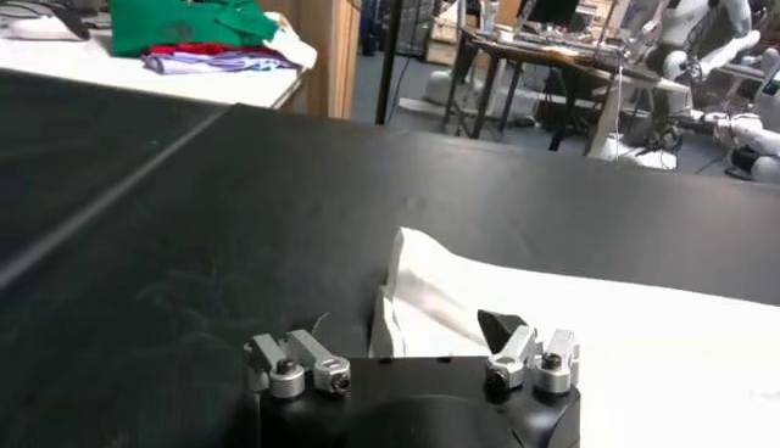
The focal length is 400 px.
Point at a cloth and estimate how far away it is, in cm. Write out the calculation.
Location: (179, 62)
Edges: (145, 62), (289, 62)
Apparent size = 289 - 145 = 144 px
Actual size ~ 25.5 cm
Distance from the camera = focal length * actual size / apparent size = 400 * 25.5 / 144 = 70.8 cm
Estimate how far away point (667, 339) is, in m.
0.27
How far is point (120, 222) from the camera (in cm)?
30.1
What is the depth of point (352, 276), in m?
0.29
